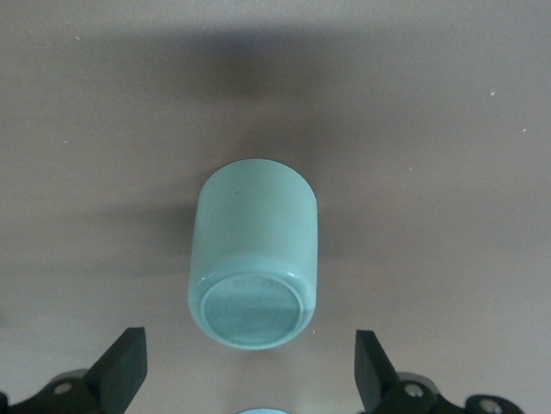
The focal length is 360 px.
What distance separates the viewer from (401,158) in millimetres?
208

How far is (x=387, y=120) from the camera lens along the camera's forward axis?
0.197 m

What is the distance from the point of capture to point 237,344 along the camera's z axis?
0.538 ft

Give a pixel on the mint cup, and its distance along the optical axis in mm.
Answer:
(254,263), 141 mm

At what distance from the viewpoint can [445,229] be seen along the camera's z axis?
0.233 meters

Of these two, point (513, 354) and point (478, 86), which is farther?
point (513, 354)

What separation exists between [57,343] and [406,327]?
27.5 centimetres

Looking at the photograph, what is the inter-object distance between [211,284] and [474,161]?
6.66 inches

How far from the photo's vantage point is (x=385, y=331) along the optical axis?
0.918 ft

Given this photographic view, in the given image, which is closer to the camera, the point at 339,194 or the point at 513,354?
the point at 339,194

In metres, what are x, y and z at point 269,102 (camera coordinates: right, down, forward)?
(-0.003, -0.056, 0.191)

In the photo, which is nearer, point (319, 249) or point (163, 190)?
point (163, 190)

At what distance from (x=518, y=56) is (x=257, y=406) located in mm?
330

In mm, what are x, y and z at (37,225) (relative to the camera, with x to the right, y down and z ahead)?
(-152, 12, 225)

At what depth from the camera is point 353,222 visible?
0.229 meters

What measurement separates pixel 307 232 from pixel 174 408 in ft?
0.828

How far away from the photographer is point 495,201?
0.733 feet

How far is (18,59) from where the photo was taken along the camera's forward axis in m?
0.177
